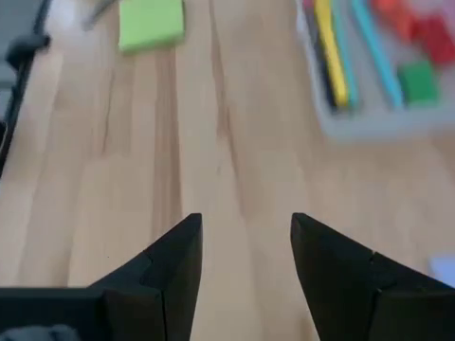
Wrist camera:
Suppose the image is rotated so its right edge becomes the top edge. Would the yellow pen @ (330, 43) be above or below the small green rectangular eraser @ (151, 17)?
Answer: above
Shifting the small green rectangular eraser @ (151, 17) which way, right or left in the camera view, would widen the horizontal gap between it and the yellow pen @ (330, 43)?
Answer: left
